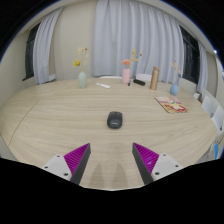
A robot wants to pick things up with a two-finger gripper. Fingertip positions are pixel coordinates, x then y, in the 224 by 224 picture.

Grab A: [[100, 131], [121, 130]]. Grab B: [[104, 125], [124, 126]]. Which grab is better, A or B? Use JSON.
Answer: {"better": "B", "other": "slips"}

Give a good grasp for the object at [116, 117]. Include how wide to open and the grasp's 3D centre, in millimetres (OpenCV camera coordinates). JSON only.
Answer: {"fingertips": [[105, 119], [124, 121]], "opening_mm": 79, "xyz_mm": [11, 36, 360]}

